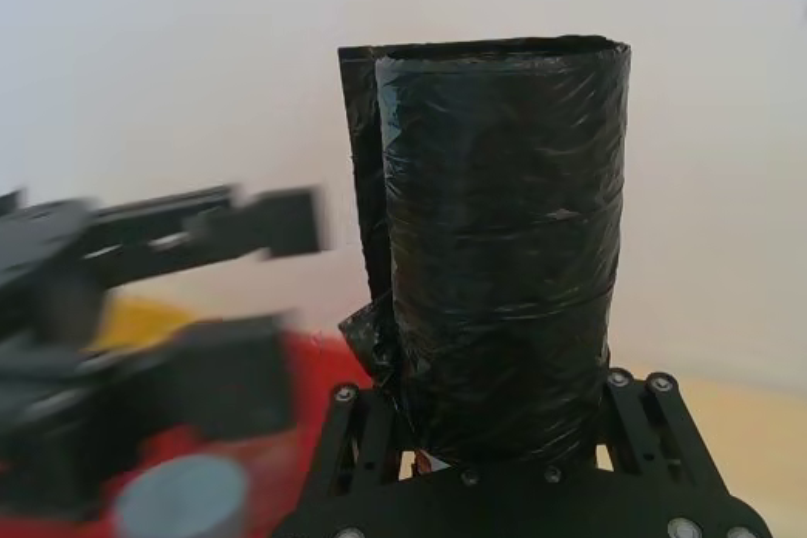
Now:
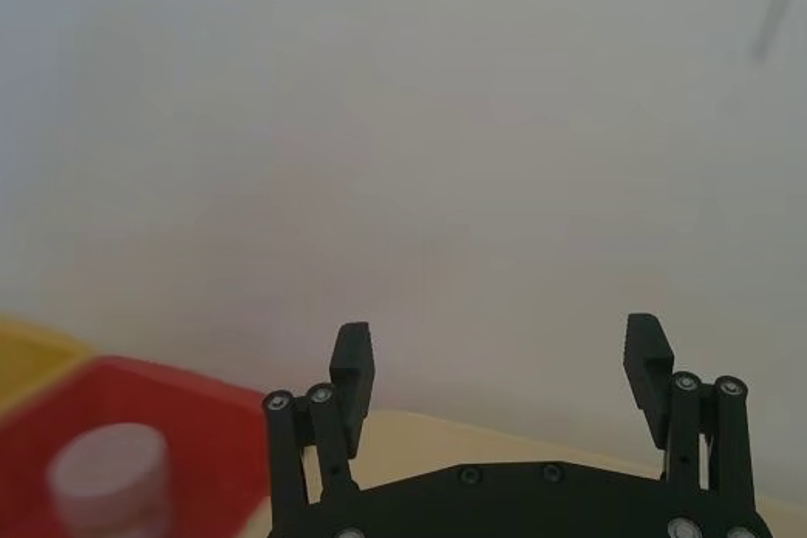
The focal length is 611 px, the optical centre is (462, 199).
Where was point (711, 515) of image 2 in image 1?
on the gripper
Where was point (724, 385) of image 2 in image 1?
on the gripper
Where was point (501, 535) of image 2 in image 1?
on the gripper
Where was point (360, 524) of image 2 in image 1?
on the gripper
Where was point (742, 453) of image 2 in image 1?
on the gripper
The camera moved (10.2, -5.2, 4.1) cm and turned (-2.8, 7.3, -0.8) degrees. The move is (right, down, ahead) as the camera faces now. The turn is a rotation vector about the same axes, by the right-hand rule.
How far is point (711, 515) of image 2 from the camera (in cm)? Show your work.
Match in image 1: it moves with the camera, so can't triangulate
Estimated depth ≈ 10.2 cm
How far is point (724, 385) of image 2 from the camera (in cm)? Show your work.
Match in image 1: it moves with the camera, so can't triangulate
Estimated depth ≈ 14.5 cm
